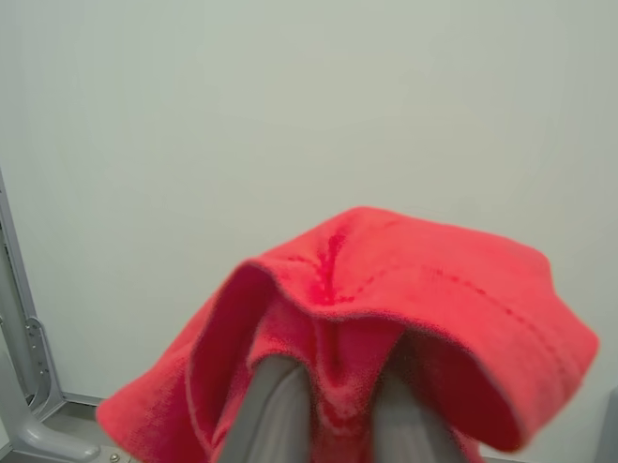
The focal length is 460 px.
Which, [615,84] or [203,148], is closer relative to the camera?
[615,84]

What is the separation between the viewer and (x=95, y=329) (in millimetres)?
812

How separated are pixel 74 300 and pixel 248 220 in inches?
14.60

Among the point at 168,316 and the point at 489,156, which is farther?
the point at 168,316

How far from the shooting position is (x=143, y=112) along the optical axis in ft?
2.163

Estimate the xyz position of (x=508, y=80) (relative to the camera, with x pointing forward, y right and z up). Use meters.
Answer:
(0.531, 0.234, 0.177)

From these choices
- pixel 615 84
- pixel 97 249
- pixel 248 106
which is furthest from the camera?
pixel 97 249

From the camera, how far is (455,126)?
56.0cm

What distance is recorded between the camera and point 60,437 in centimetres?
75.2

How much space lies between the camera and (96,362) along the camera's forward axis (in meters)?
0.837

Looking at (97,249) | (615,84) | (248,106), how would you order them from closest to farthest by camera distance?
(615,84) → (248,106) → (97,249)

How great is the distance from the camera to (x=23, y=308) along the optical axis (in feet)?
2.726

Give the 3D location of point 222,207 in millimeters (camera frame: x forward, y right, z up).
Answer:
(674, -125, 34)

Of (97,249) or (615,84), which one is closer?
(615,84)

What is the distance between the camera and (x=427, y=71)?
550 mm

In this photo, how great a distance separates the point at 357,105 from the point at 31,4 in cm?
48.3

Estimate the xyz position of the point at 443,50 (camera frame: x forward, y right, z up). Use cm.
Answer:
(53.8, 15.9, 21.4)

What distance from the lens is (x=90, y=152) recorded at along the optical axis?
0.702 m

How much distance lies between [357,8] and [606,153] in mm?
340

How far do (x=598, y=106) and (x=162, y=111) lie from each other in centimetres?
55.5

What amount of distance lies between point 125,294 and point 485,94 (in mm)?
625

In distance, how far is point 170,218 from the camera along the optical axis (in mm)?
703

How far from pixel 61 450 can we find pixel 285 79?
0.677 meters
